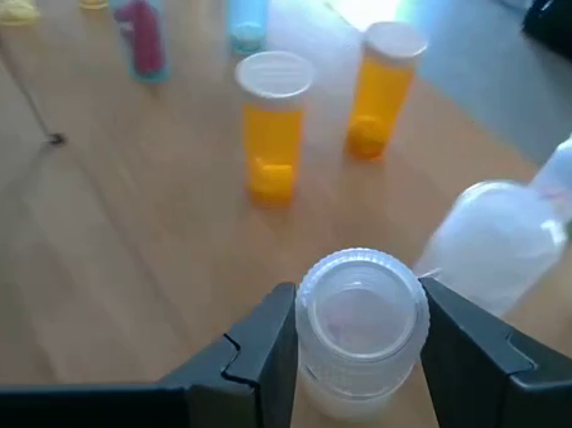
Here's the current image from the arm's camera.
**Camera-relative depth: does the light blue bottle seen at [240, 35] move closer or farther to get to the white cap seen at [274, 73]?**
Closer

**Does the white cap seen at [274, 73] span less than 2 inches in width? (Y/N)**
Y

